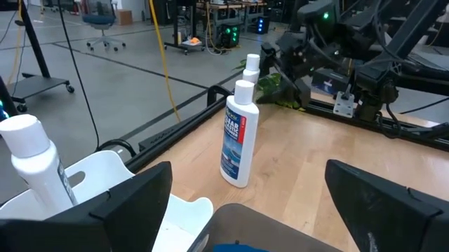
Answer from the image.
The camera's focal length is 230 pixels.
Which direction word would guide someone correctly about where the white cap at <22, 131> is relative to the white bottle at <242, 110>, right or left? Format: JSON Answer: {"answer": "left"}
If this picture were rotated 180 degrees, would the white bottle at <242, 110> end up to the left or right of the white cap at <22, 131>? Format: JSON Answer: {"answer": "left"}
